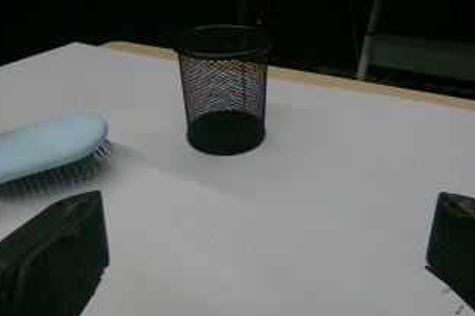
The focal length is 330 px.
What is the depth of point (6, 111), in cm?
40.1
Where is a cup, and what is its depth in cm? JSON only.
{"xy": [212, 102], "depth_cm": 28.5}
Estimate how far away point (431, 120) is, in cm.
36.3
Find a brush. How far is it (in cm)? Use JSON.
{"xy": [38, 158], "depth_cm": 26.6}
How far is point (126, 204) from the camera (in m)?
0.267
